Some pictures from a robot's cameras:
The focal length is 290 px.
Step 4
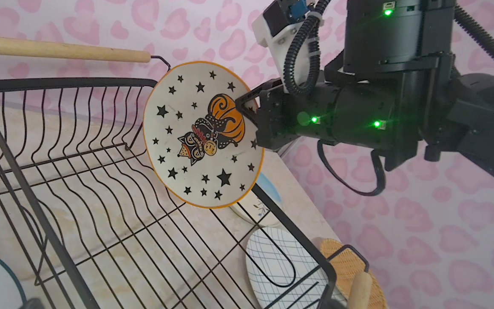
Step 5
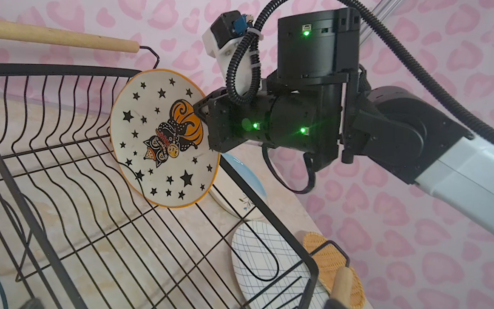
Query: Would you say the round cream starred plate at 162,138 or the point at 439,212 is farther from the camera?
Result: point at 439,212
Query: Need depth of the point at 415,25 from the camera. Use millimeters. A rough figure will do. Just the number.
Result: 856
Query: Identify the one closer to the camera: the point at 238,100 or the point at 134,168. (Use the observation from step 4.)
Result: point at 238,100
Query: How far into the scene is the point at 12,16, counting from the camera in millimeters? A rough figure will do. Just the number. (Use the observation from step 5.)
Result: 396
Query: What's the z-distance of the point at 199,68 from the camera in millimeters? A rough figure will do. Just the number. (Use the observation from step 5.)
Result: 693
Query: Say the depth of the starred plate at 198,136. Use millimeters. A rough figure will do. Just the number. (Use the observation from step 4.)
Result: 458
